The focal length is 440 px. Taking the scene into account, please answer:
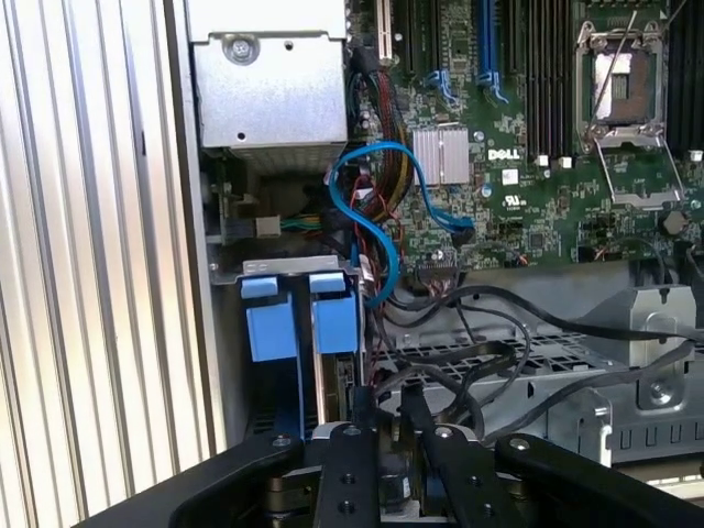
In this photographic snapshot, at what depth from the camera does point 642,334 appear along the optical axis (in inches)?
11.19

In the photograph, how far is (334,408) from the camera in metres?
0.218

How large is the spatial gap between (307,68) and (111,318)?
10.41 inches

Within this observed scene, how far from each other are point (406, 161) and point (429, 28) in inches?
5.20

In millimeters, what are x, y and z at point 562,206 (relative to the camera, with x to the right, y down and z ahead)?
(175, -53, 358)

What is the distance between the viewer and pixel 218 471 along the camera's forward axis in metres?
0.096

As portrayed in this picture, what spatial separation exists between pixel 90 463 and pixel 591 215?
0.463 meters

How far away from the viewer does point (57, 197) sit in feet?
1.076

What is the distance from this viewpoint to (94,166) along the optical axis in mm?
330

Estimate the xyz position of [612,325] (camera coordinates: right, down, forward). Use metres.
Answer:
(0.184, 0.039, 0.305)

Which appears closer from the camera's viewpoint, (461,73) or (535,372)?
(535,372)

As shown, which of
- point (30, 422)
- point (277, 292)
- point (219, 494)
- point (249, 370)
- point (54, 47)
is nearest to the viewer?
point (219, 494)

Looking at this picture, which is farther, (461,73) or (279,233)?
(461,73)

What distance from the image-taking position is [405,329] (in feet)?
1.199

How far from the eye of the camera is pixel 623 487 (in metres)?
0.089

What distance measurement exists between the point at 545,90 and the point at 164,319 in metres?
0.355

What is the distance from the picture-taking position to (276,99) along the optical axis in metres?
0.185

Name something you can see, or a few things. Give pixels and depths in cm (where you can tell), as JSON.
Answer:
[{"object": "light blue cable", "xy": [387, 249]}, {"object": "disk", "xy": [331, 364], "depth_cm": 21.6}]
